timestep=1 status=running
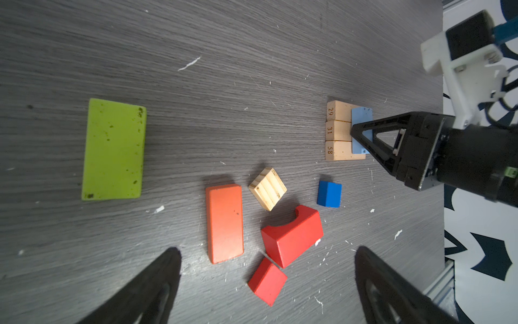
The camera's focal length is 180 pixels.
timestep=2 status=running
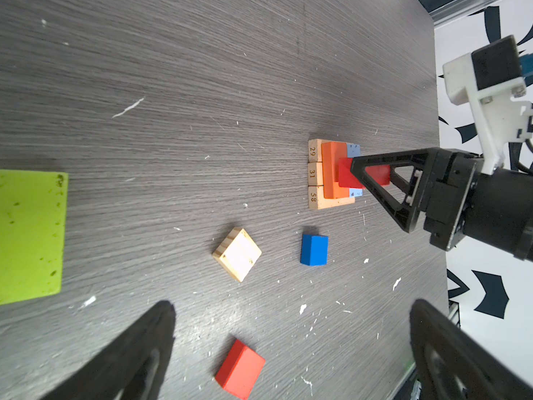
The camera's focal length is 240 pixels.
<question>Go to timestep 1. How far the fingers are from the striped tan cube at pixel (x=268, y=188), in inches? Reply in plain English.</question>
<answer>3.6 inches in a straight line.</answer>
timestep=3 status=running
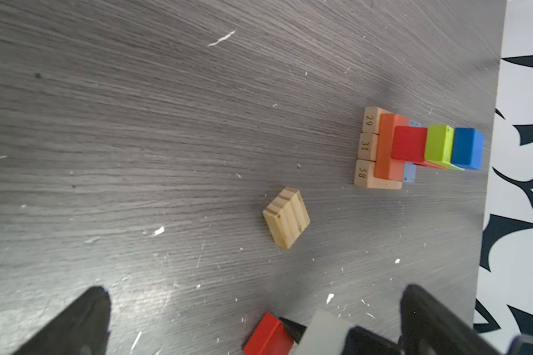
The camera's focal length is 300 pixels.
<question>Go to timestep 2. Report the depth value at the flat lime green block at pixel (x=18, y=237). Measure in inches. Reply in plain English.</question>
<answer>The flat lime green block at pixel (x=18, y=237) sits about 4.8 inches away.</answer>
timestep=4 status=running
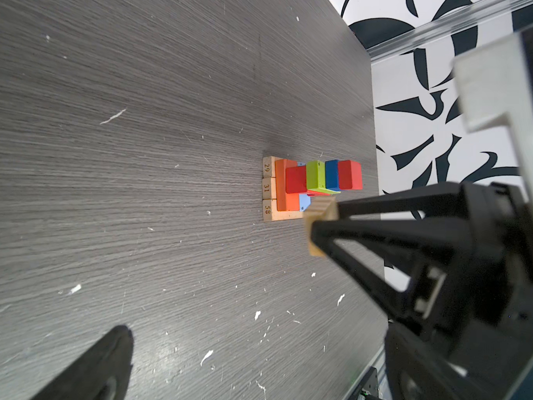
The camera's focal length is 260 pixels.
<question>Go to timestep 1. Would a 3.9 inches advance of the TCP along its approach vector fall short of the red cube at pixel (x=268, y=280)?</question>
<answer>nope</answer>
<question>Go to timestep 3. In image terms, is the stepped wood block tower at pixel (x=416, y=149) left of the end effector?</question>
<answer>nope</answer>
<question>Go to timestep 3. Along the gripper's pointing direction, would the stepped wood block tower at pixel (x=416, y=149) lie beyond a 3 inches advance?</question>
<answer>yep</answer>
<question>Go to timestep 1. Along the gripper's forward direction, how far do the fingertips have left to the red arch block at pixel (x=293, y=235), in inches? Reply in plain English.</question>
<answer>2.6 inches forward.</answer>
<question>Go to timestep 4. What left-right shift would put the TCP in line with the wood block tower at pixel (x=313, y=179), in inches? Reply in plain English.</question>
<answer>Best guess: 2.6 inches right.</answer>
